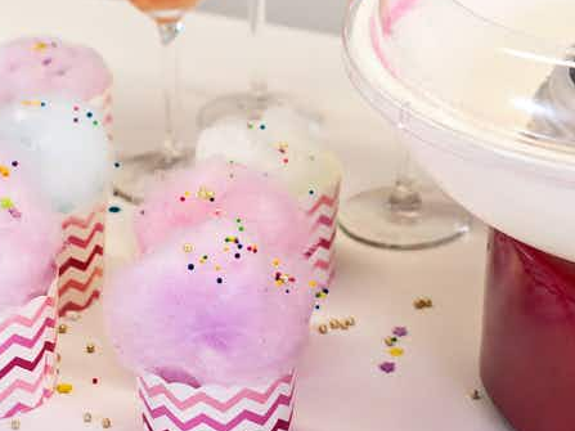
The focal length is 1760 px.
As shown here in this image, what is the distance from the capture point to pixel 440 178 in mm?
1008

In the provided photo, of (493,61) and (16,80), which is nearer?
(493,61)

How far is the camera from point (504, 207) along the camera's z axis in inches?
38.1

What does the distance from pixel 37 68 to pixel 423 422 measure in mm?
424

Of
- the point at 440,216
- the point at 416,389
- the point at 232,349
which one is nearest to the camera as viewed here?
the point at 232,349

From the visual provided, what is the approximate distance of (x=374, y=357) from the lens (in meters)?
1.19

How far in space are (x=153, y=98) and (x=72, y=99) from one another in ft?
1.17

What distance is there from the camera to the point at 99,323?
1240 mm

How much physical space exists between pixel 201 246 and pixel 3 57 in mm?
419

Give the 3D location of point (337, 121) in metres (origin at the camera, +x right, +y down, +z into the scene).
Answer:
(0.04, -0.08, 1.54)

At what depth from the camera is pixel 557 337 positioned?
1024mm

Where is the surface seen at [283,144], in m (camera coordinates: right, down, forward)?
(0.00, -0.05, 1.25)

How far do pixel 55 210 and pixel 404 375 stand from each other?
256mm

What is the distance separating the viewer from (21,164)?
3.74ft

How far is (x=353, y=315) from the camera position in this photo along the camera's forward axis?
1.24 metres

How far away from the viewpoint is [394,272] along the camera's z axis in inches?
51.0

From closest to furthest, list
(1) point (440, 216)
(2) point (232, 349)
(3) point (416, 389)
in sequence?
(2) point (232, 349)
(3) point (416, 389)
(1) point (440, 216)

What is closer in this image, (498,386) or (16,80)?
(498,386)

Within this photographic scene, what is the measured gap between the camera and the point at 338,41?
1.75 m

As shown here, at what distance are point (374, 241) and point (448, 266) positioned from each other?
6 cm

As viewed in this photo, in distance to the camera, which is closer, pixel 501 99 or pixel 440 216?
pixel 501 99

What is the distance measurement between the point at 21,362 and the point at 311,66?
2.02 feet

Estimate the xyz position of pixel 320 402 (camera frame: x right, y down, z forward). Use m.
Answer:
(0.02, 0.12, 1.15)
